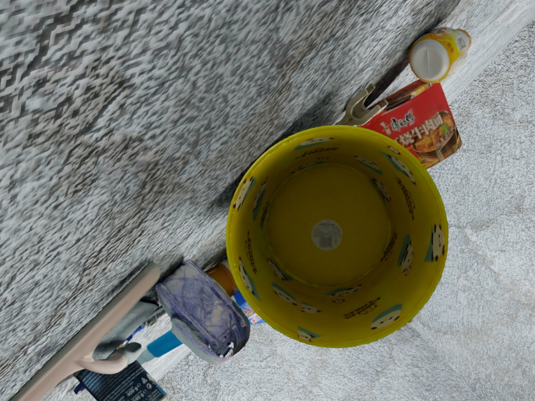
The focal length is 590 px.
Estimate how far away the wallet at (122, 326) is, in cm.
72.3
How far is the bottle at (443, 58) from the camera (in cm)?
76.8
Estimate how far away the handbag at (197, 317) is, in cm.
78.5
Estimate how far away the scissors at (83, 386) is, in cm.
92.8
